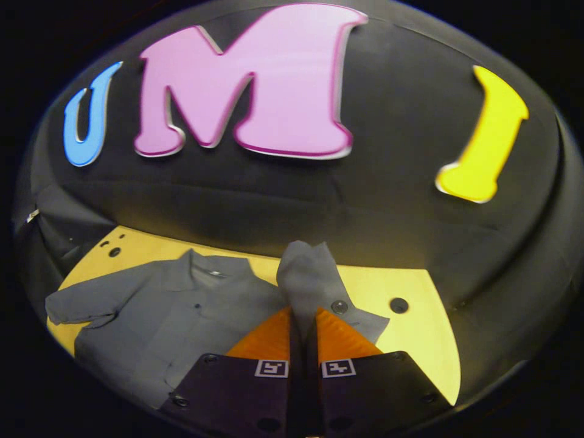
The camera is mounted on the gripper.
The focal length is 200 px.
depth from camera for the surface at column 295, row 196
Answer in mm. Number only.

350

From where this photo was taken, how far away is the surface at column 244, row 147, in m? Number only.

0.283

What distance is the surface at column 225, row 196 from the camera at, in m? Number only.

0.370

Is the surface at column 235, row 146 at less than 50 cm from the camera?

Yes

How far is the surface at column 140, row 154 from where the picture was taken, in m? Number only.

0.297

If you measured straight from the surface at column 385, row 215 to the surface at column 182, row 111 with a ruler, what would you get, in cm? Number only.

43.1

